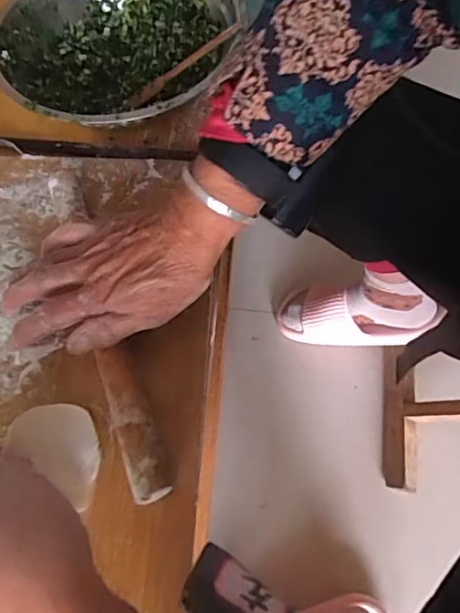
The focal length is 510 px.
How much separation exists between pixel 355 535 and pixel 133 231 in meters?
0.58

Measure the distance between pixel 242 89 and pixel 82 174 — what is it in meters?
0.21

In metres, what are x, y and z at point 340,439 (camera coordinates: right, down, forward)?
(0.160, 0.189, 0.794)

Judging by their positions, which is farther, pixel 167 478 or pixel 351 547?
pixel 351 547

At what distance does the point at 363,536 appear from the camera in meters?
0.74

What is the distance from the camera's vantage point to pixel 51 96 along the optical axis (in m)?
0.45

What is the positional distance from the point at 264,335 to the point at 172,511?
1.779 feet

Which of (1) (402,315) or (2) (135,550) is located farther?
(1) (402,315)

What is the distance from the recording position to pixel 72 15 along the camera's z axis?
1.673 feet

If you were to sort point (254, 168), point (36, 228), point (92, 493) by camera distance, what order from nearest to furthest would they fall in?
point (254, 168), point (92, 493), point (36, 228)

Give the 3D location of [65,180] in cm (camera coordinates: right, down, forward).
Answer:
(-13.8, -10.7, 40.6)

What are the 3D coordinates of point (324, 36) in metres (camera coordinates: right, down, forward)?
(0.050, -0.146, 0.262)

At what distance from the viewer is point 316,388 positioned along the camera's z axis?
83.1cm

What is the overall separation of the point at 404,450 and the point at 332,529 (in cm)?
14.9

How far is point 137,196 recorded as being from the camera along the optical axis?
43.2 cm

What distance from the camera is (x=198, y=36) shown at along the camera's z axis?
485mm

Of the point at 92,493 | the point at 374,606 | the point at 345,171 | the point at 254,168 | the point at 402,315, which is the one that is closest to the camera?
the point at 254,168

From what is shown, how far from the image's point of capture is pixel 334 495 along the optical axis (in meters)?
0.76

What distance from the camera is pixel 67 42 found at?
0.51 metres

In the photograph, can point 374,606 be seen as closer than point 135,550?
No

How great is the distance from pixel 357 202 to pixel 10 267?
1.067 feet

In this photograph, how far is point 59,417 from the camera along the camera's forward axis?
0.35 metres

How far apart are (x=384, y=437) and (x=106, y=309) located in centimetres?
57.9
